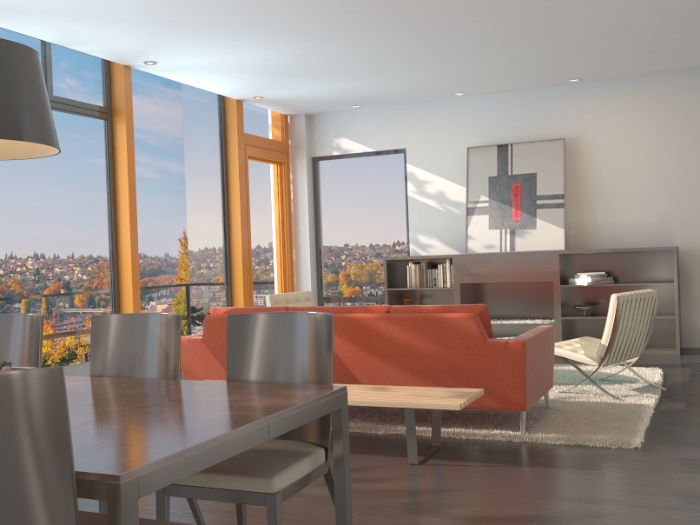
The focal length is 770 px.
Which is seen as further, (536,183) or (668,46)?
(536,183)

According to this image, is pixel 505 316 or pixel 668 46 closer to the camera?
pixel 668 46

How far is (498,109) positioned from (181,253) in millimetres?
4217

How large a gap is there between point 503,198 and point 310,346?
261 inches

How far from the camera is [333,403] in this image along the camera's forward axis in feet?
8.86

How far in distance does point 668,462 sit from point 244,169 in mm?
6648

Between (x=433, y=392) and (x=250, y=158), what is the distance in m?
5.94

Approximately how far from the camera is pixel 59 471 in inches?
66.5

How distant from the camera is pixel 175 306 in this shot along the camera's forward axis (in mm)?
8586

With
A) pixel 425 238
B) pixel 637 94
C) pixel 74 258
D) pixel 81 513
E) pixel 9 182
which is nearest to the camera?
pixel 81 513

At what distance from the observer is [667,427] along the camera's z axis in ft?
16.1

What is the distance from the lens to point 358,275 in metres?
10.5

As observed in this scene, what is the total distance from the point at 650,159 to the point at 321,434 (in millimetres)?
7093

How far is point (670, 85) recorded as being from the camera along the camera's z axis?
340 inches

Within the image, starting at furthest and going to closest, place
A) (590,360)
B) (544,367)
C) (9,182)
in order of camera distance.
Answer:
(9,182) > (590,360) > (544,367)

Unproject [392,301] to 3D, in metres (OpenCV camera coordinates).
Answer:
(0.54, 0.48, 9.62)

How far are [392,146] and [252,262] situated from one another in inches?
93.6

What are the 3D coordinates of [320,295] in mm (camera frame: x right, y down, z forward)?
(-400, 451, 10686)

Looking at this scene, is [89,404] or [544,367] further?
[544,367]

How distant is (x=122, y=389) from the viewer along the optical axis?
294 cm

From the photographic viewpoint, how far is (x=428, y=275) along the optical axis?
9379mm

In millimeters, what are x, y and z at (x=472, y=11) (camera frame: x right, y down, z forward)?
(1007, -2052, 6264)

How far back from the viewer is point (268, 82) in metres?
8.58
